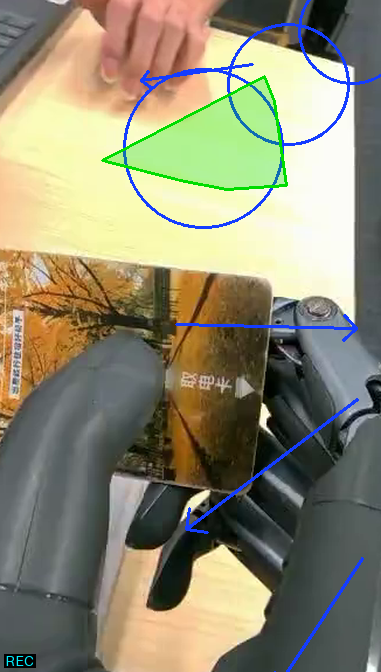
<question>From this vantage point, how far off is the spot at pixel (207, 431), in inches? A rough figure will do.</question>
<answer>5</answer>
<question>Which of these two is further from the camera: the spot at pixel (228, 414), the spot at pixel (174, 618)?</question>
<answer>spot at pixel (174, 618)</answer>
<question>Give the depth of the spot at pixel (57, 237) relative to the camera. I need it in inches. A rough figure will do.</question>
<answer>13</answer>
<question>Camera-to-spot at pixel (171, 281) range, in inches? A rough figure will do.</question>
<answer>5</answer>
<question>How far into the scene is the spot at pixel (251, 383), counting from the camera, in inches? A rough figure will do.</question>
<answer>5</answer>
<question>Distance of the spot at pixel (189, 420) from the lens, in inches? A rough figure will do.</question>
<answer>5</answer>
